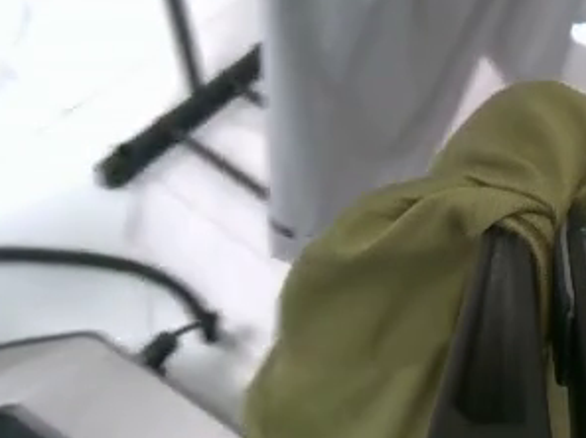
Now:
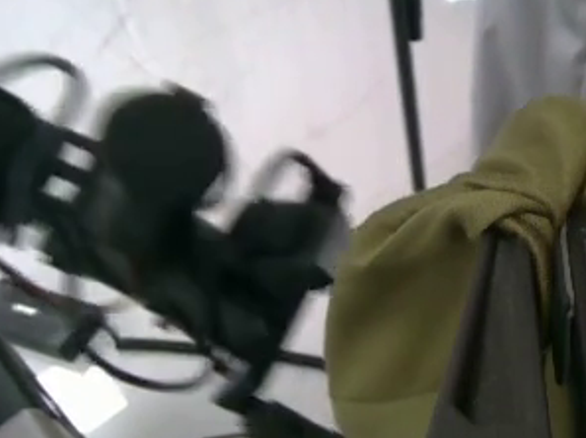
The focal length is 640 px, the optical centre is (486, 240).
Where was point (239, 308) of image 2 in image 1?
moved
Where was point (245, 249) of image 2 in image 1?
moved
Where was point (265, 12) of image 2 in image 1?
out of view
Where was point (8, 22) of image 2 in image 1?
out of view
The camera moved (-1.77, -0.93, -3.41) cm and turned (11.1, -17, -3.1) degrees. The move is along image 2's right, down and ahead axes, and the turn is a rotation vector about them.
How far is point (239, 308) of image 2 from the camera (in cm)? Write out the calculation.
Match in image 1: it moved, so can't triangulate
Estimated depth ≈ 32.3 cm
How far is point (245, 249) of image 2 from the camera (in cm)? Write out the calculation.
Match in image 1: it moved, so can't triangulate
Estimated depth ≈ 33.6 cm
